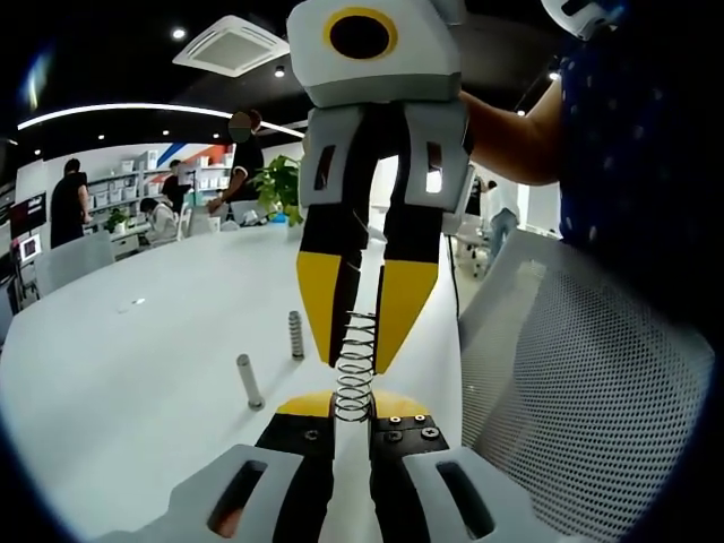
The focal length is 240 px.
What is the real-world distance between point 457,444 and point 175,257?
923 mm

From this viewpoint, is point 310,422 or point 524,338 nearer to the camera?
point 310,422

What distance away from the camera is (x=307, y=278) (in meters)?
0.10

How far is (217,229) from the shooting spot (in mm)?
1084

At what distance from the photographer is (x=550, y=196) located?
2.98m

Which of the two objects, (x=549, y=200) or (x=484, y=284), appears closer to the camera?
(x=484, y=284)

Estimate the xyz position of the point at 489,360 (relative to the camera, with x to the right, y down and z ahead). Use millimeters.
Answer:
(155, 95, 240)

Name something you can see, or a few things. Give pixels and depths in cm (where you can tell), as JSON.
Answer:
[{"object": "bare metal pin", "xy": [247, 381], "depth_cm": 17.1}, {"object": "small steel spring", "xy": [354, 384]}]

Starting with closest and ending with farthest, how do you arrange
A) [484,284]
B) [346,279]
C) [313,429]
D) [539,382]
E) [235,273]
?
[313,429]
[346,279]
[539,382]
[484,284]
[235,273]

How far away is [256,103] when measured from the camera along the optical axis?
344.1 centimetres

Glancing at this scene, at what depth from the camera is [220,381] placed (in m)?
0.21

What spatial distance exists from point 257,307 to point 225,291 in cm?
11.2

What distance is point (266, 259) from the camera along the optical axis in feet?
2.11

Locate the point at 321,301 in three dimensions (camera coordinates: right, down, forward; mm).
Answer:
(-14, 9, 96)

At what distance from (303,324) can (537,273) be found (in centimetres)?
31.8

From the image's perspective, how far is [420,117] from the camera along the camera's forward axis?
0.09 m

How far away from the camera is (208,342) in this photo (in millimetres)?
271

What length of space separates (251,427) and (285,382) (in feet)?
0.21
